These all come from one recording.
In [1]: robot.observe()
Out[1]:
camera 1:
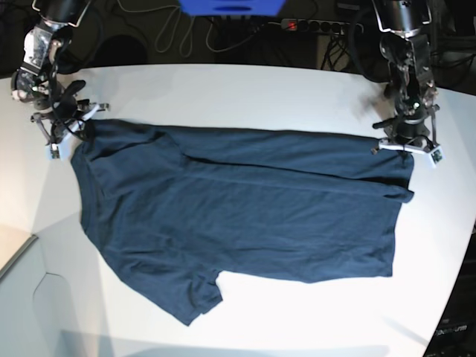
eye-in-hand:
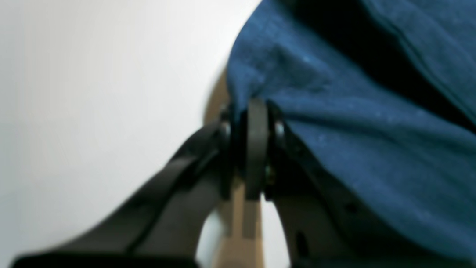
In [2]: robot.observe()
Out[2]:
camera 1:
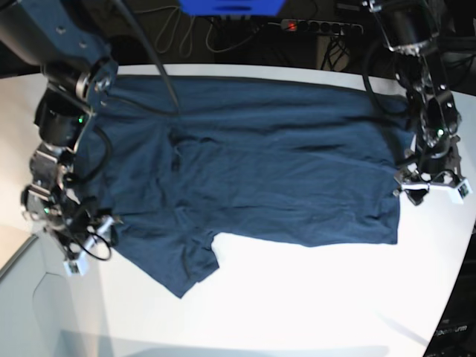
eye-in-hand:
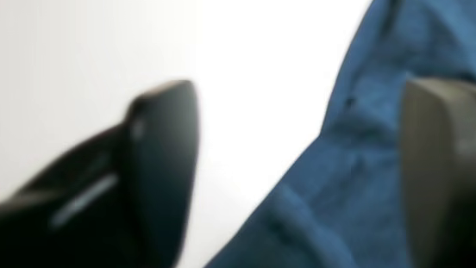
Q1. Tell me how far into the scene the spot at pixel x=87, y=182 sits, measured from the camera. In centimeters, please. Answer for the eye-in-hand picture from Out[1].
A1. 11.8 cm

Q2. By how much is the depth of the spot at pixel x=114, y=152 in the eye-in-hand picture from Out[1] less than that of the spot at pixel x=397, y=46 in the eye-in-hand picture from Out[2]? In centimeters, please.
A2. 11.7 cm

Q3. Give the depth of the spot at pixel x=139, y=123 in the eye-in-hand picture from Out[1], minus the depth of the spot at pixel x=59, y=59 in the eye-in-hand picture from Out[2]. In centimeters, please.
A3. -10.7 cm

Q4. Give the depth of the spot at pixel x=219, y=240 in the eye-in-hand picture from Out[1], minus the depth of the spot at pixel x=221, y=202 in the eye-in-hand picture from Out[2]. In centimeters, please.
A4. -9.2 cm

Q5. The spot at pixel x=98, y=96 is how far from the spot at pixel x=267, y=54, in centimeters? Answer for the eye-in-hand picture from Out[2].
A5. 8.2 cm

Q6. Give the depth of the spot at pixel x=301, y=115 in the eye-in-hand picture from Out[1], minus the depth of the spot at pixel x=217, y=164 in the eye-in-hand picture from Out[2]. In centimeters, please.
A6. -8.8 cm

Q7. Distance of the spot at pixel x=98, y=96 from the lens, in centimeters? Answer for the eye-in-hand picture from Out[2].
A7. 22.6 cm

